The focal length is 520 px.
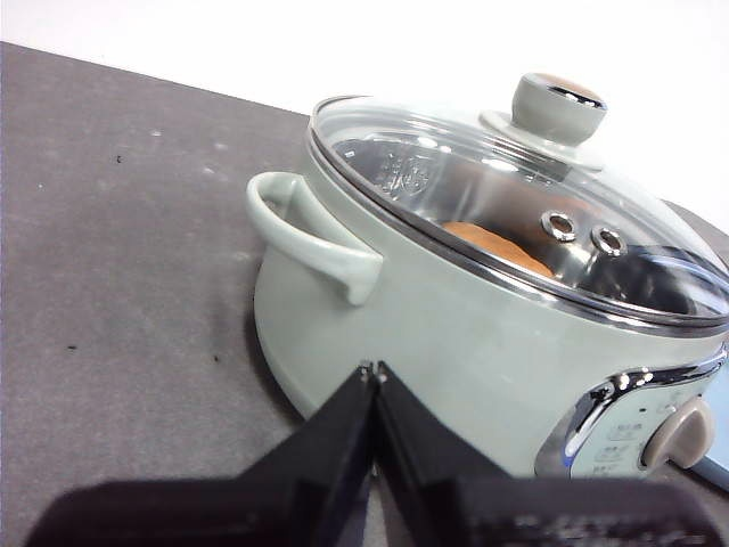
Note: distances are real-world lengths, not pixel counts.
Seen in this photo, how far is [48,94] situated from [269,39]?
0.967 feet

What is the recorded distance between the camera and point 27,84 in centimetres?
52.8

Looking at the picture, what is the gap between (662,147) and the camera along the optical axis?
0.994 meters

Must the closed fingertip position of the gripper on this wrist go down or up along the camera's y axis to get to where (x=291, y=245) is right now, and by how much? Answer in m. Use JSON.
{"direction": "up", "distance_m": 0.038}

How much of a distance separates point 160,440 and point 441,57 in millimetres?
704

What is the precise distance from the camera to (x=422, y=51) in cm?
77.0

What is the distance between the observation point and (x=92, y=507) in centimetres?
5.4

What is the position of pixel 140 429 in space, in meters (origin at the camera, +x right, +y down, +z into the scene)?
(-0.109, 0.073, 0.245)

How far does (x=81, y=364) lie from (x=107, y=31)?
0.551 metres

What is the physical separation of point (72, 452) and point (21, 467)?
0.019 m

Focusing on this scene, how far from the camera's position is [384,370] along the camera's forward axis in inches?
4.86

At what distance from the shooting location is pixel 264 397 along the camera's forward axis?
0.938ft

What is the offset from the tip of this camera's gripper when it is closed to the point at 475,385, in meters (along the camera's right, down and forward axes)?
(0.040, 0.017, 0.069)

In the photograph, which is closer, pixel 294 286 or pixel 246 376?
pixel 294 286

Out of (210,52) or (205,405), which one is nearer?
(205,405)

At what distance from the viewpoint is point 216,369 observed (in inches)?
11.47

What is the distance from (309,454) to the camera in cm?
8.5

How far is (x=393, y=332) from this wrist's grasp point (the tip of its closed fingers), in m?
0.077

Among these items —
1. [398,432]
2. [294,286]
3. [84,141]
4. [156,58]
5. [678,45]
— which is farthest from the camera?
[678,45]

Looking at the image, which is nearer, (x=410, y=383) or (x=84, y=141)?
(x=410, y=383)

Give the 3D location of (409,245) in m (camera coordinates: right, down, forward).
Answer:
(0.014, -0.011, 0.196)

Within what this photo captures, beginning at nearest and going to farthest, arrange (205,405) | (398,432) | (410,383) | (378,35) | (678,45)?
(398,432), (410,383), (205,405), (378,35), (678,45)

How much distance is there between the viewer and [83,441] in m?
0.231

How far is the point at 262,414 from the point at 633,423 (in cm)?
17.7

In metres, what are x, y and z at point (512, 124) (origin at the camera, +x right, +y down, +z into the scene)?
(0.072, -0.077, 0.267)

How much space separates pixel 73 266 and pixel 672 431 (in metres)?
0.338

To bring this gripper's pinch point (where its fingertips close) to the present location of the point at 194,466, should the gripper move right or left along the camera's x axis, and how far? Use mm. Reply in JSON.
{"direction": "left", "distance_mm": 82}
